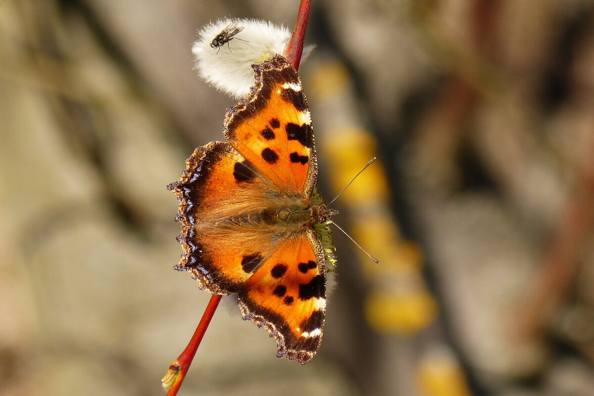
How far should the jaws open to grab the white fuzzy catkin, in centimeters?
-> 1.4 cm
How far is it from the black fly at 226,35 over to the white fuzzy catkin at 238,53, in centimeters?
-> 0.4 cm
